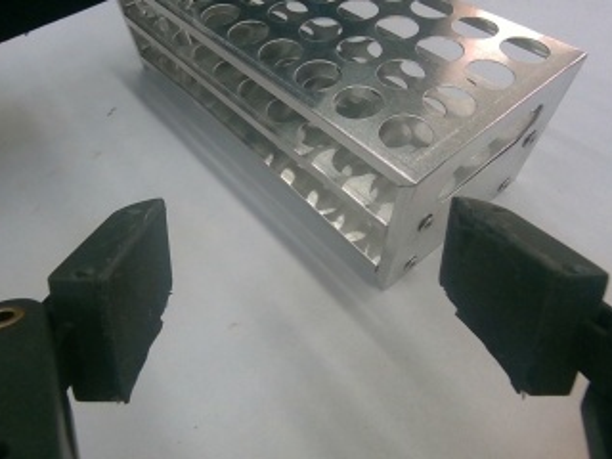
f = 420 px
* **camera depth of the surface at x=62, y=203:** 22.9 centimeters
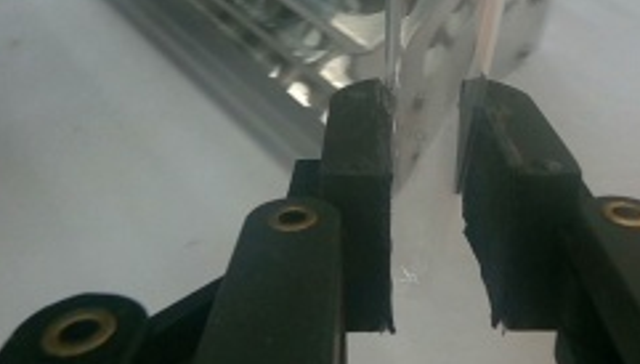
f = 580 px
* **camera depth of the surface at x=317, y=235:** 7.1 centimeters
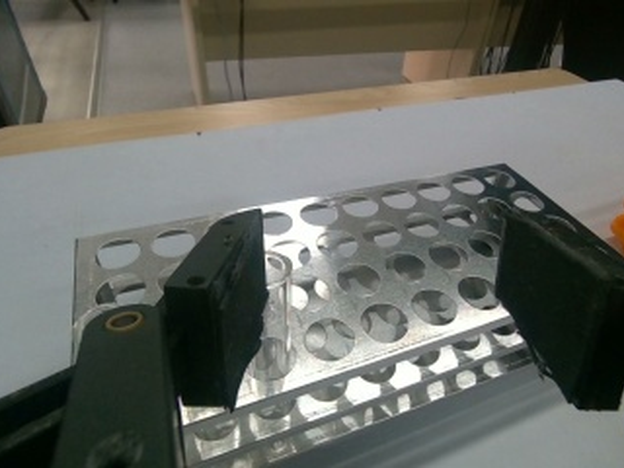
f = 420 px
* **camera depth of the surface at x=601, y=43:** 120.1 centimeters
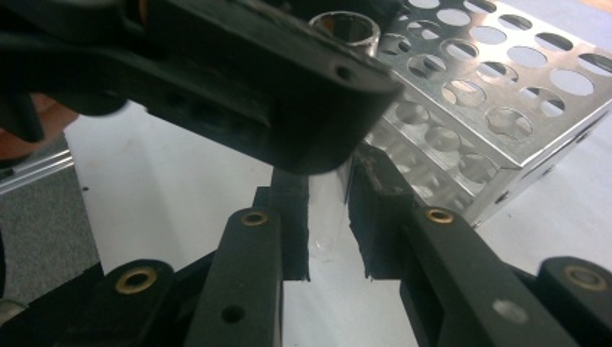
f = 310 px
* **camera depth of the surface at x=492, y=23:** 17.4 centimeters
